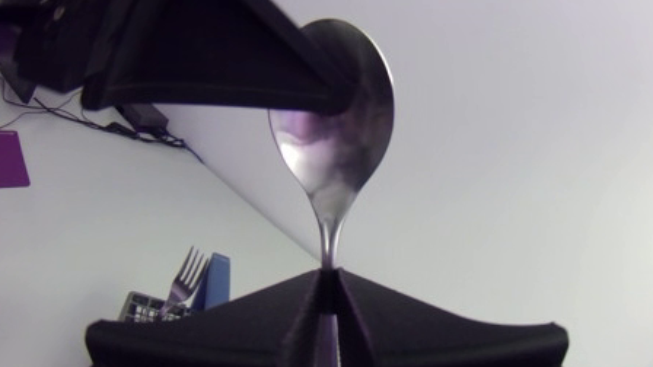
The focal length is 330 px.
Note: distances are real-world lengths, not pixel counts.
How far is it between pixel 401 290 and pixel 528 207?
1.120 feet

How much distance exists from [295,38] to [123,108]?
44.24 inches

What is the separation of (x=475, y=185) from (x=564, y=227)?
0.223m

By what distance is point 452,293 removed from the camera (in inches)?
26.49

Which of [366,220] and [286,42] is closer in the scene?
[286,42]

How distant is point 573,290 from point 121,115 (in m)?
1.381

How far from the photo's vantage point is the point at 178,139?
0.984 metres

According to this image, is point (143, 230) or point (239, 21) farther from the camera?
point (143, 230)

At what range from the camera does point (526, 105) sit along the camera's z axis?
23.25 inches

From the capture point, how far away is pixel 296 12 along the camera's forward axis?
2.725ft

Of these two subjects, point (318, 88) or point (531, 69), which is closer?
point (318, 88)

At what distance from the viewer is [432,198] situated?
692 millimetres

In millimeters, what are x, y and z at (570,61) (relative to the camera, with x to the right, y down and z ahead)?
(522, -266, 535)

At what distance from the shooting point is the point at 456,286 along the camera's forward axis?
0.669 m

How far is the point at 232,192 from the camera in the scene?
0.900 meters

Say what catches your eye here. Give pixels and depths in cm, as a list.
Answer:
- spoon (334, 118): 10.9 cm

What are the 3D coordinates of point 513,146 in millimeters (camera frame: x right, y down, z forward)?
(389, -79, 609)

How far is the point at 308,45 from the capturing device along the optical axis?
0.304ft
